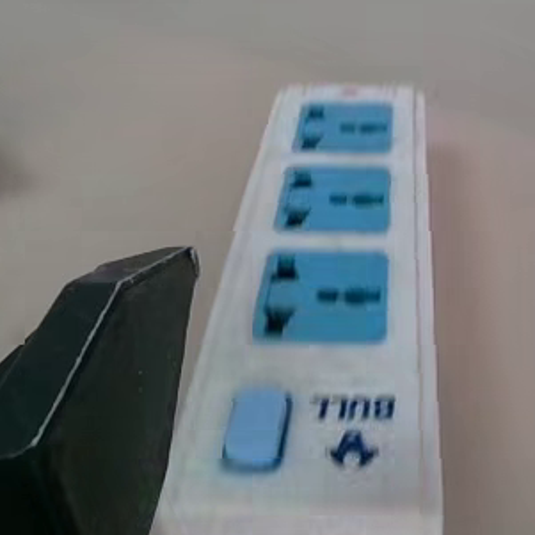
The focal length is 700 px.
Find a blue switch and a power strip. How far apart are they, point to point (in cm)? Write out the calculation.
Blue switch: pixel (262, 407), depth ≈ 15.5 cm
Power strip: pixel (308, 438), depth ≈ 15.1 cm
Difference across the image ≈ 1.2 cm
Depth difference = 15.5 - 15.1 = 0.4 cm
Straight-line distance = √(difference across the image² + depth difference²) = √(1.2² + 0.4²) = 1.3 cm
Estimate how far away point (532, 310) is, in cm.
22.5
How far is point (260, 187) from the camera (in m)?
0.224
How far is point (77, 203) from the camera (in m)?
0.269
